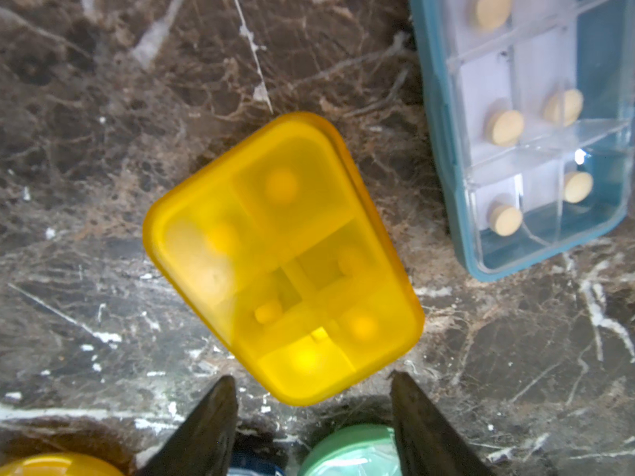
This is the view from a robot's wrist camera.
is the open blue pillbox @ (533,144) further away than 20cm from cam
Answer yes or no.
No.
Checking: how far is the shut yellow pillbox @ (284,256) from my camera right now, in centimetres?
About 8.9cm.
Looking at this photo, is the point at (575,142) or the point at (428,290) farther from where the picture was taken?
The point at (428,290).
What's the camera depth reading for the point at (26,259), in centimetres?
About 9.7cm.
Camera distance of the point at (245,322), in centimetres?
About 9.4cm.
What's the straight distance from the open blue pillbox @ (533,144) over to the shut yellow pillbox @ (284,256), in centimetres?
About 9.7cm.
